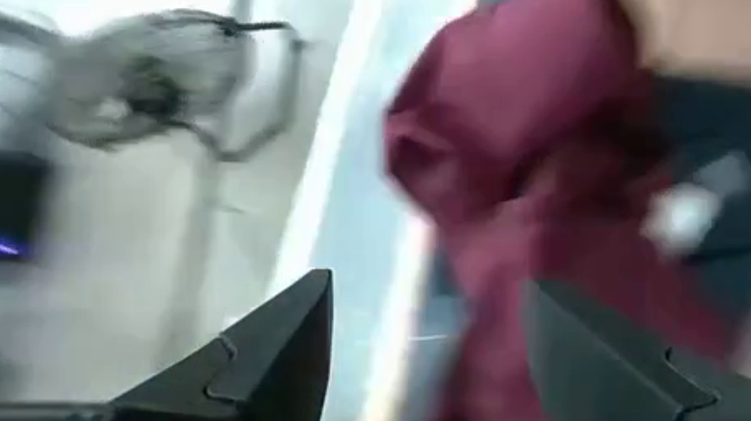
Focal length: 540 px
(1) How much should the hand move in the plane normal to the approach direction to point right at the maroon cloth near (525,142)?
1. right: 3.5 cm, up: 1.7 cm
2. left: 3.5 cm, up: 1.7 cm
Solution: 1
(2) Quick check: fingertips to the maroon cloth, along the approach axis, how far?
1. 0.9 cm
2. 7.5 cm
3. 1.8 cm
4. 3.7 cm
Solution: 2
